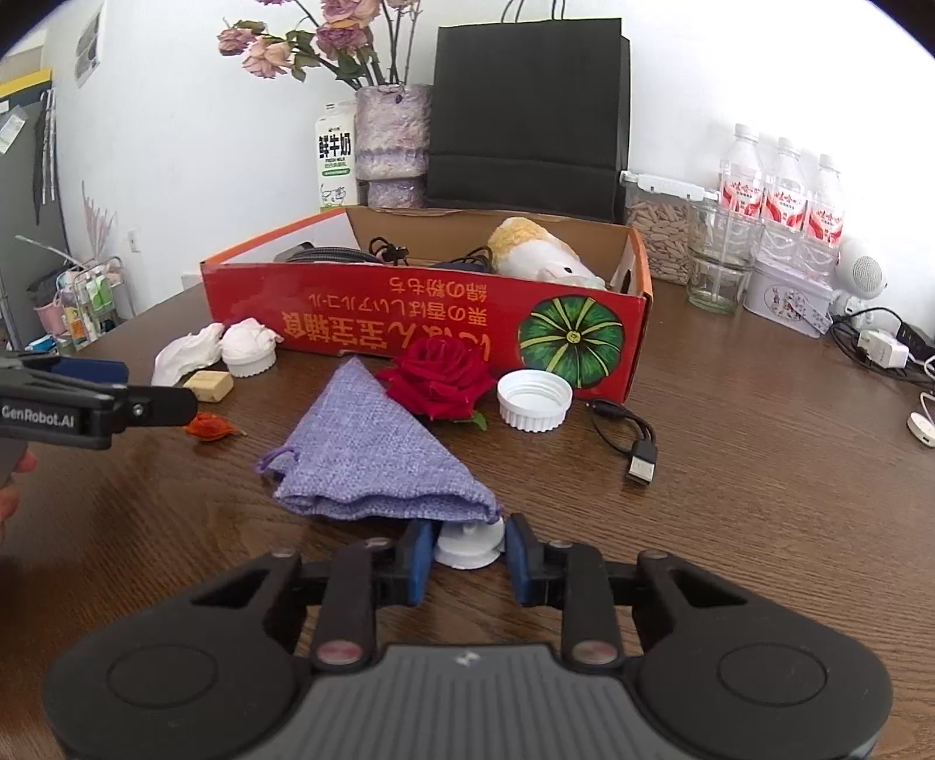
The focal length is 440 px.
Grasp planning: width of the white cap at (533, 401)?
approximately 4.0 centimetres
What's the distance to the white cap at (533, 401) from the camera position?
approximately 23.2 centimetres
